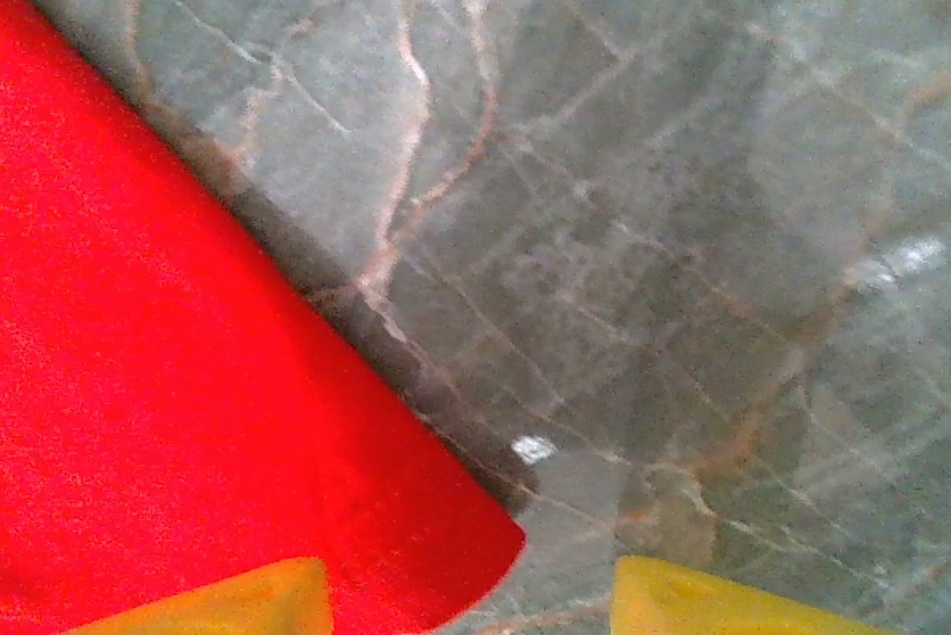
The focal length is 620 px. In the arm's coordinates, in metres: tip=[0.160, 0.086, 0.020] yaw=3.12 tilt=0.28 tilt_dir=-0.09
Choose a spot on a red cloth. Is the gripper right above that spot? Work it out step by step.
Red cloth: at (169, 432)
Where the gripper would land: (479, 559)
Gap right in the image ≈ -0.052 m
Gap up in the image ≈ 0.016 m
Image right, in the arm's axes = (cos(yaw), sin(yaw)) = (cos(3.12), sin(3.12)) = (-1.000, 0.022)
Image up, in the arm's axes = (-sin(yaw), cos(yaw)) = (-0.022, -1.000)
Move = gap right × image right + gap up × image up = -0.052 × (-1.000, 0.022) + 0.016 × (-0.022, -1.000) = (0.052, -0.017) m
Target = tip + move = (0.160, 0.086) + (0.052, -0.017) = (0.212, 0.069) m
Length of the move = √(0.052² + (-0.017)²) = 0.055 m
Lined up (within 0.02 m)? 0.055 ≥ 0.02, so no
